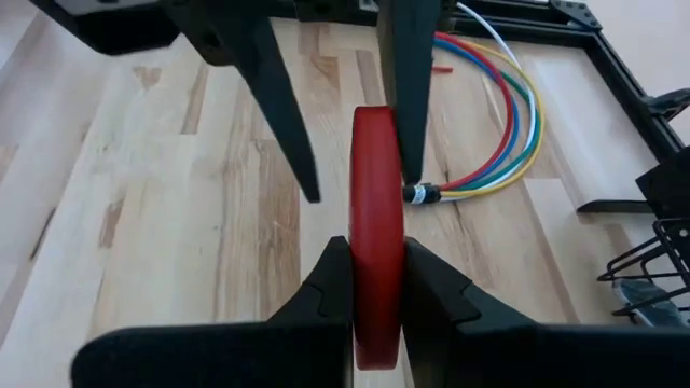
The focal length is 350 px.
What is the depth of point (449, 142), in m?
0.355
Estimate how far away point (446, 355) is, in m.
0.065
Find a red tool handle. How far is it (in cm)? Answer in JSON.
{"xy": [377, 246], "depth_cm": 8.8}
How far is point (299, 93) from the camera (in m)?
0.356
